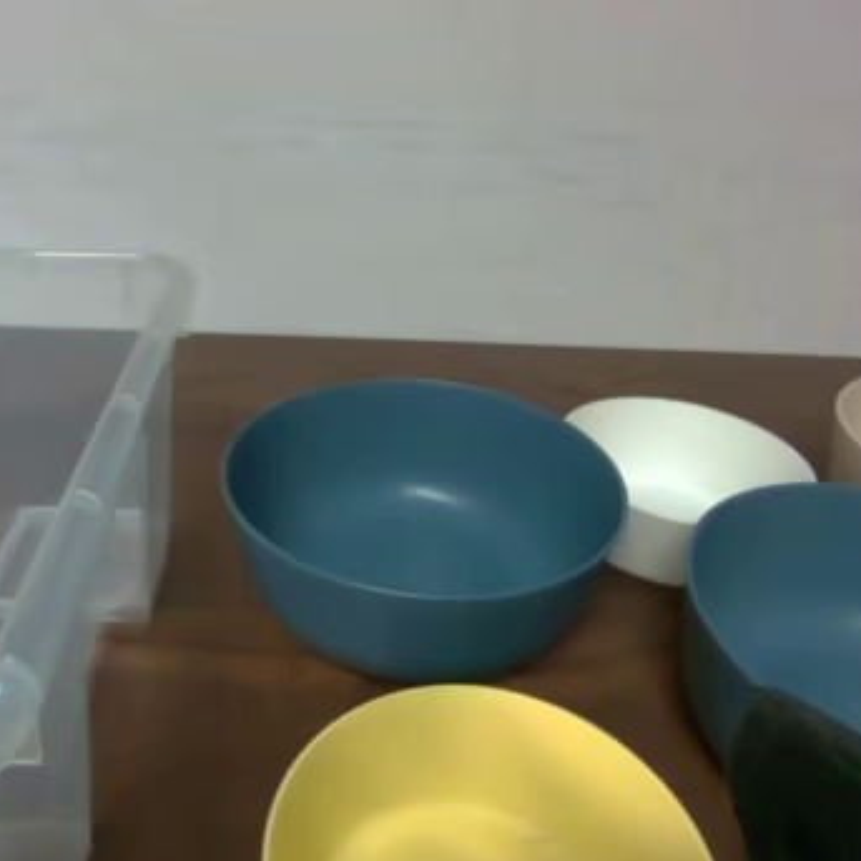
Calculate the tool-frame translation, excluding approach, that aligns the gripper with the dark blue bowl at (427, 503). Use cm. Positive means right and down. (4.7, 12.3)
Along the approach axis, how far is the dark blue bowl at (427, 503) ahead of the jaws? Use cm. 28.8
